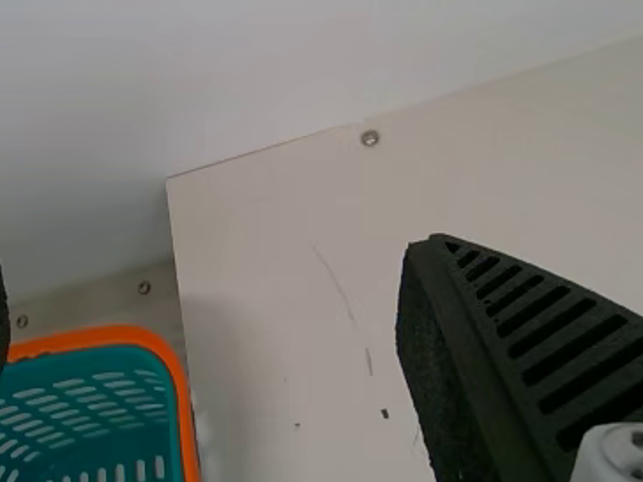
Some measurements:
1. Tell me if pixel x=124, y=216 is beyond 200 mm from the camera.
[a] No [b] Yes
b
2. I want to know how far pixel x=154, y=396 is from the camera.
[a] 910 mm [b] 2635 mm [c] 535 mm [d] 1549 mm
c
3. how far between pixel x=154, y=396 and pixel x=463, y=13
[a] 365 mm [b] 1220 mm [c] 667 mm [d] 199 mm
a
